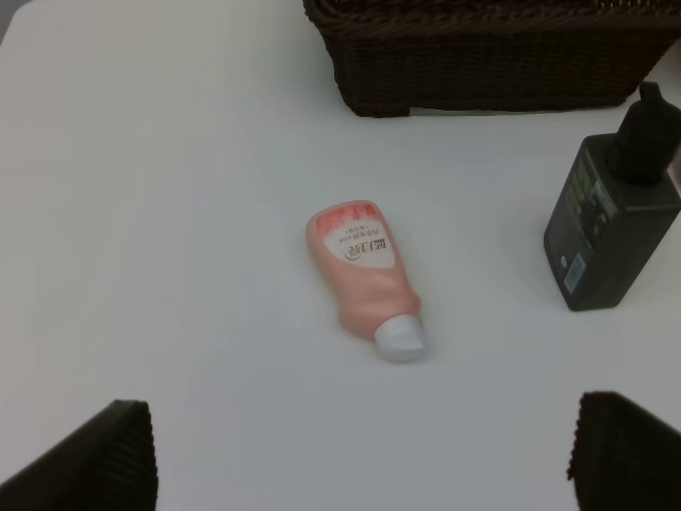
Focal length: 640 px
1. Can you see whether point (213, 229) or the pump bottle is farther from the camera?
point (213, 229)
2. At which pixel can you see the pink tube, and how far away, in centimeters?
(367, 281), 39.8 centimetres
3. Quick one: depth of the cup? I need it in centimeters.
Not found.
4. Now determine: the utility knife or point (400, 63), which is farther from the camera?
Utility knife not visible.
